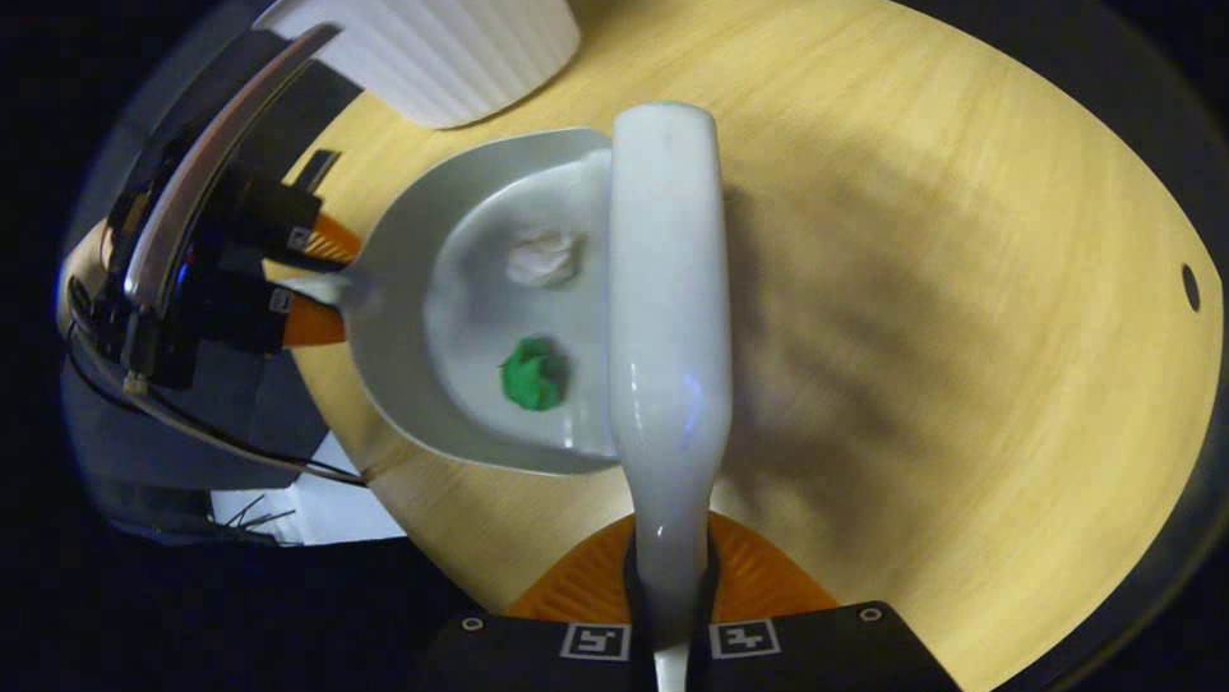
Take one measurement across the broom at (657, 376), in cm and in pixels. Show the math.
Real size ~ 3.1 cm
Edges: (608, 377), (730, 375)
Size in pixels = sqrt((730 - 608)**2 + (377 - 375)**2) = 122 px
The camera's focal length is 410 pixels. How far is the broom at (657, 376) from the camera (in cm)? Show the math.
Depth = focal length * real size / size in pixels = 410 * 3.1 / 122 = 10.4 cm
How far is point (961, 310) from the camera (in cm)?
17.2
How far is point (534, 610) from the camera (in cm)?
7.6
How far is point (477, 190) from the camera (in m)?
0.21
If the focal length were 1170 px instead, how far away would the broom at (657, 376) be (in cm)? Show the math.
Depth = focal length * real size / size in pixels = 1170 * 3.1 / 122 = 29.7 cm
